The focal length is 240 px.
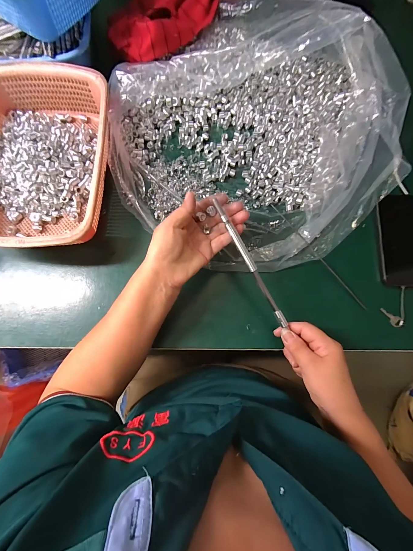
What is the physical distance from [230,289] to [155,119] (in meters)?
0.333

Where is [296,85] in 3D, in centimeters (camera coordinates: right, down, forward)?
(15.8, -33.5, 42.5)

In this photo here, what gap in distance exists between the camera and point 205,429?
0.752 ft

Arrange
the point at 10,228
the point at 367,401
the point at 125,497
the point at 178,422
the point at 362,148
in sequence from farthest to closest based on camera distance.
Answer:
the point at 367,401 > the point at 362,148 > the point at 10,228 > the point at 178,422 > the point at 125,497

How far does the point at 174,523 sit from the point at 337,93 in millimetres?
590

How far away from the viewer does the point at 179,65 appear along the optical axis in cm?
41.1

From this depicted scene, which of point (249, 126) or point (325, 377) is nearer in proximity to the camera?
point (325, 377)

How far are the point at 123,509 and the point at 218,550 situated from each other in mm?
65

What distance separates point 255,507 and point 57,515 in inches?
5.36

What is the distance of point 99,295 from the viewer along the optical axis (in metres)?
0.373

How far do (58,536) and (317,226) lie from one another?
0.446m

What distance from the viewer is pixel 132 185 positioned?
1.293ft

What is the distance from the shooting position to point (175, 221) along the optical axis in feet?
0.980

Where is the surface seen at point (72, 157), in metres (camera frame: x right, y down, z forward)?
(-0.221, -0.194, 0.386)

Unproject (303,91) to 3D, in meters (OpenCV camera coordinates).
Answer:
(0.169, -0.323, 0.423)

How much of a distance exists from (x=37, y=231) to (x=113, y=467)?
355 mm

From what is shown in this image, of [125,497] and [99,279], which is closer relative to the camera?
[125,497]

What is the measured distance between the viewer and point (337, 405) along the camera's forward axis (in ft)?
0.955

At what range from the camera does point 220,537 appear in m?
0.153

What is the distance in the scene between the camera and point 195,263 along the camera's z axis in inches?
12.64

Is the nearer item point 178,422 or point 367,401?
point 178,422

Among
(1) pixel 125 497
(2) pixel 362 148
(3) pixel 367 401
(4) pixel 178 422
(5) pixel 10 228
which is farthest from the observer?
(3) pixel 367 401

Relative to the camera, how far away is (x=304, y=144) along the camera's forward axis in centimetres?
42.3
